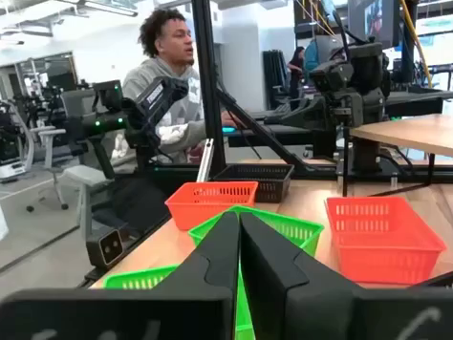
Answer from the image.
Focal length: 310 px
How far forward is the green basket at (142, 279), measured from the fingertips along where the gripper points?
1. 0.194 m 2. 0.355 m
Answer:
1
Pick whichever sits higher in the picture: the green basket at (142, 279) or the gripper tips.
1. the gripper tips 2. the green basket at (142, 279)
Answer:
1
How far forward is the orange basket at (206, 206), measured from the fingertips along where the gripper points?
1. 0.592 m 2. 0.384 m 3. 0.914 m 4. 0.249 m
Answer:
2
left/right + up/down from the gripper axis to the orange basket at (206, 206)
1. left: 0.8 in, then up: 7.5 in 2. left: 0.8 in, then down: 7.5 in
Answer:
2
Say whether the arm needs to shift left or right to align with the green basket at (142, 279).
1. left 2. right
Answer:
1
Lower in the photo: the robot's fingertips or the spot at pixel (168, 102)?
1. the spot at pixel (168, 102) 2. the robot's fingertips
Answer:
2
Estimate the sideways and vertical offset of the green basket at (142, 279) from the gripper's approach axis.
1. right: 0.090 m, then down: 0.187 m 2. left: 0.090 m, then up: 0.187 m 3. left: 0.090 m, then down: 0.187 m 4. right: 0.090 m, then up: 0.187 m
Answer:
3
